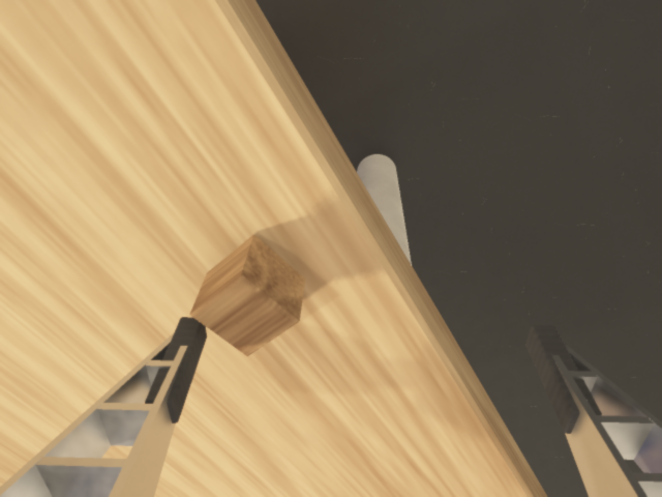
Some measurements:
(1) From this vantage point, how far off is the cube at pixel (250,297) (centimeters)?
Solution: approximately 13.4 centimeters
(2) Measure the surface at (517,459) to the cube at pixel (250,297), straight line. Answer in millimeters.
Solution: approximately 171 millimeters
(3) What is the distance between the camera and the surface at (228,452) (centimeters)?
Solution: approximately 21.6 centimeters
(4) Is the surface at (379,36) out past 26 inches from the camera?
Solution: yes
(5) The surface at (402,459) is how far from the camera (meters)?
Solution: approximately 0.213 meters
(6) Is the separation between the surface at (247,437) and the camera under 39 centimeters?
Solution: yes
